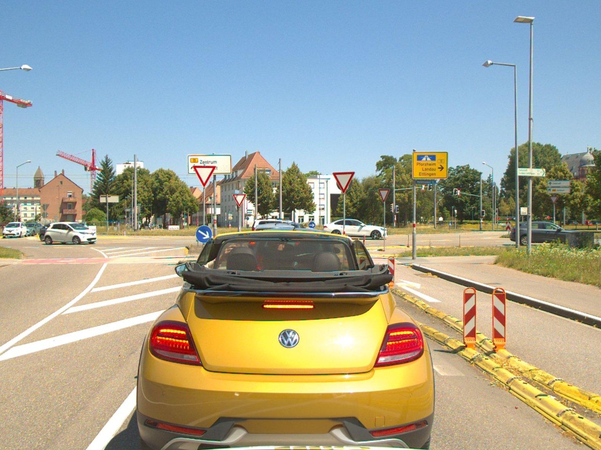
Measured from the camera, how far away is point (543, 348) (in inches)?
301

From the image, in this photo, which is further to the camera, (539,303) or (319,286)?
(539,303)

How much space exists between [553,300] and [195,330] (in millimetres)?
9888

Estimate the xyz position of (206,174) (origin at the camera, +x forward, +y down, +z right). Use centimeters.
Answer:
(2122, -168, -331)

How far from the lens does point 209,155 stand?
25.3 metres

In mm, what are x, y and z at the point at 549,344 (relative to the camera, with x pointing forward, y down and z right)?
(7976, 1485, 3244)

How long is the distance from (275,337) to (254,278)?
556 millimetres

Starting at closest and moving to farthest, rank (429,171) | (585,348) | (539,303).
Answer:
(585,348), (539,303), (429,171)

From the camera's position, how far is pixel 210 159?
83.0 feet

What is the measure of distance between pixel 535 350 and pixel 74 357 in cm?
554

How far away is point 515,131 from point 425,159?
9.87m

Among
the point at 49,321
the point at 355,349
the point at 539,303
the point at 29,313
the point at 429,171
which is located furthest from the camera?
the point at 429,171

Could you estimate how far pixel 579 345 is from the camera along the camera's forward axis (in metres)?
7.83

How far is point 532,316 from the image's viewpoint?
1037 cm

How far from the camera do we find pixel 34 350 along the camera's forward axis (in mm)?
7375

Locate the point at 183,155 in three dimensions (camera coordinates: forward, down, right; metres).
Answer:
(25.04, -2.76, -4.85)

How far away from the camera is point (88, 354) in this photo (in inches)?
276

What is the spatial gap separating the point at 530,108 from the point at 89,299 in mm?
15820

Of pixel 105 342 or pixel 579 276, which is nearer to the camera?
pixel 105 342

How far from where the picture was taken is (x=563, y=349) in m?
7.55

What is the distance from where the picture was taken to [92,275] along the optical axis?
61.5 ft

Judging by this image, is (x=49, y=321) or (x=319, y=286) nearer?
(x=319, y=286)

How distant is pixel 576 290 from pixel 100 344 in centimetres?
986
